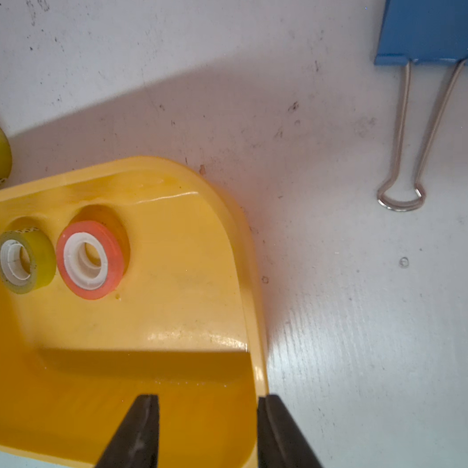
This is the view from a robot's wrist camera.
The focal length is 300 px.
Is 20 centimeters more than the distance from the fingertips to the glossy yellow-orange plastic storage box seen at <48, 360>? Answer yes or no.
No
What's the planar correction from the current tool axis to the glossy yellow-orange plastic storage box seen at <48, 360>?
Left 15.5 centimeters and down 12.4 centimeters
